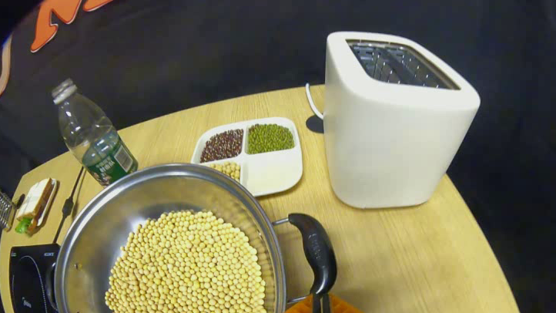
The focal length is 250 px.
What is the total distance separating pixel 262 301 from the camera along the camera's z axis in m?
0.17

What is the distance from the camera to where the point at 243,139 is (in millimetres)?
358

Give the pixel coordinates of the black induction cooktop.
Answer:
[25,297]

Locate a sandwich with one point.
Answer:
(34,205)

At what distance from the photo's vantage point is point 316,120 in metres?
0.40

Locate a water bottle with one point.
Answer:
[88, 136]

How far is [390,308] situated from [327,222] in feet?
0.39

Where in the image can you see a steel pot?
[86, 254]

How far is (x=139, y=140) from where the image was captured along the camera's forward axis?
448 mm

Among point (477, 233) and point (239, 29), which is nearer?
point (477, 233)

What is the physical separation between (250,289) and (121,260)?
0.17 metres

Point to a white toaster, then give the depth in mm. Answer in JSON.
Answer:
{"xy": [393, 123], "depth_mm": 168}

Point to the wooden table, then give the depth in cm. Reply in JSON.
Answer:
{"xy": [432, 284], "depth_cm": 16.4}

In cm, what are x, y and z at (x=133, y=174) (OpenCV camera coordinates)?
(-16.6, 1.6, 24.7)

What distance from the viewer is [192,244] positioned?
230 millimetres

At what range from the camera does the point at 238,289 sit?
0.617ft

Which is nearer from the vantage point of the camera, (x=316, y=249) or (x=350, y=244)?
(x=316, y=249)

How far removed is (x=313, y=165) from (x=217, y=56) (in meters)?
0.34

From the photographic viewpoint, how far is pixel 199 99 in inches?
20.65

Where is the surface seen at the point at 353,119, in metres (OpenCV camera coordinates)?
(0.057, -0.033, 0.183)

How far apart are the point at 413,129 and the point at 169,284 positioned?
27.3cm

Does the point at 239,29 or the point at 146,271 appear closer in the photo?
the point at 146,271

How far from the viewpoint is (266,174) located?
0.981 ft
